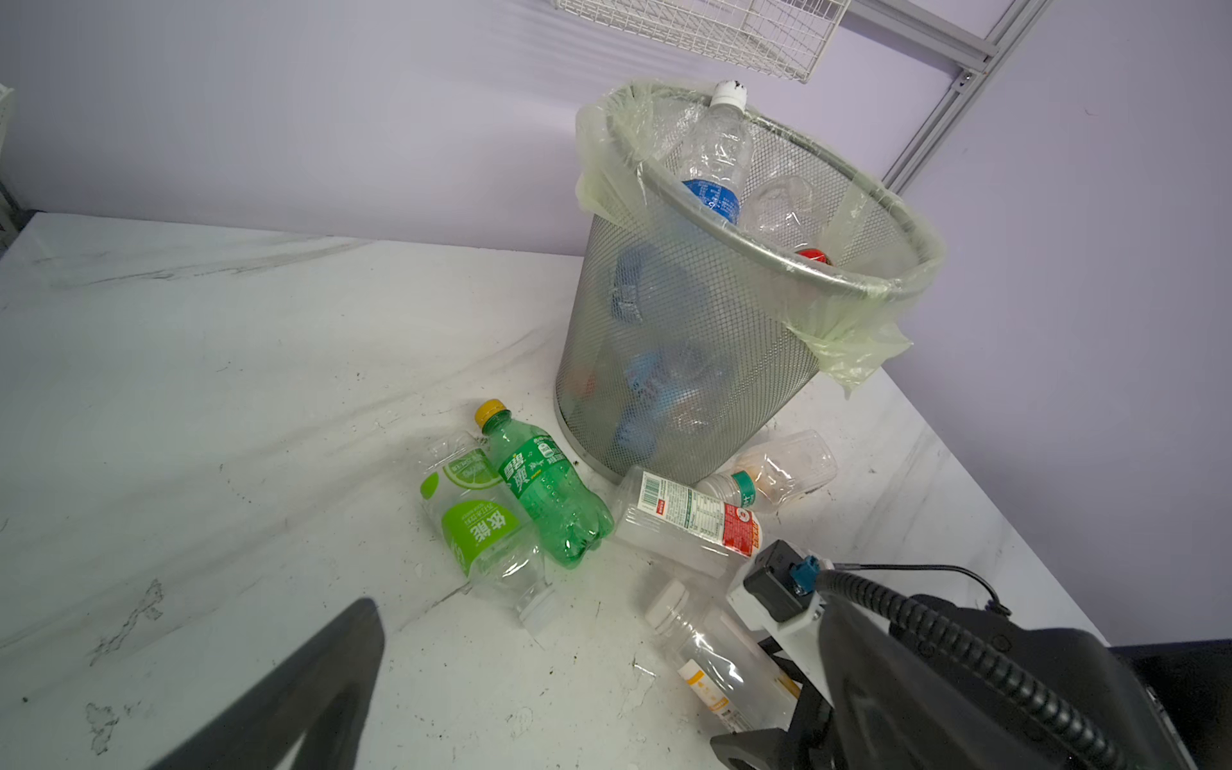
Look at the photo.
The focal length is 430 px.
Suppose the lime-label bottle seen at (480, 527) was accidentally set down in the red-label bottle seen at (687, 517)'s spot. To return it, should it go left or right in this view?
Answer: left
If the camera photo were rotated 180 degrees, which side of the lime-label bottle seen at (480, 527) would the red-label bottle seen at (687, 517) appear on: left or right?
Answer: left
